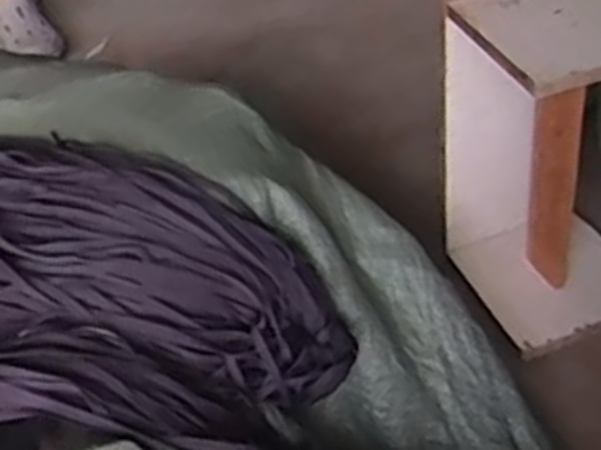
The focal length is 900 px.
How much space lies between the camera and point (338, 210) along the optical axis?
102.8 cm

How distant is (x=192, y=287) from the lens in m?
0.798

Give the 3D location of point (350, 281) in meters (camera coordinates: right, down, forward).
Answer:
(0.054, 0.060, 0.963)

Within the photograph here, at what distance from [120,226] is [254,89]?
3.750 ft

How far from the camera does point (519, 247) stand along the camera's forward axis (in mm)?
1257

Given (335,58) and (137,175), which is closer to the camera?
(137,175)

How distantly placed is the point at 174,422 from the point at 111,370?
0.063 m

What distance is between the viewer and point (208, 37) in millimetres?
2048

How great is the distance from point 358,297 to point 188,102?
0.280m

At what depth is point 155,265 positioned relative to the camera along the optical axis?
79.3 centimetres

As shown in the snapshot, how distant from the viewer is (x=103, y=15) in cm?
200.5

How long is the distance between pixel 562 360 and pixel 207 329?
560 mm

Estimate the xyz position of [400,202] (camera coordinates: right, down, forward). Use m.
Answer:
(0.169, -0.039, 1.512)

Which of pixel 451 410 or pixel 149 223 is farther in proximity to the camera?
pixel 451 410

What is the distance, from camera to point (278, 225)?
919 mm

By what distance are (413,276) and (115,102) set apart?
38.6 cm

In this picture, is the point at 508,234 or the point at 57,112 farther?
the point at 508,234

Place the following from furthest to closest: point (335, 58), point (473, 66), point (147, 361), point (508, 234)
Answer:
point (335, 58)
point (508, 234)
point (473, 66)
point (147, 361)

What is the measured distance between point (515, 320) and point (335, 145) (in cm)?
62.1

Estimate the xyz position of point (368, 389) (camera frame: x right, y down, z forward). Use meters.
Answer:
(0.073, 0.175, 0.977)

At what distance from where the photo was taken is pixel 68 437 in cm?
67.7

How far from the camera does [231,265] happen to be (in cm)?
81.7

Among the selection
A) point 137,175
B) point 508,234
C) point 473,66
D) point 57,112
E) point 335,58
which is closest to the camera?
point 137,175
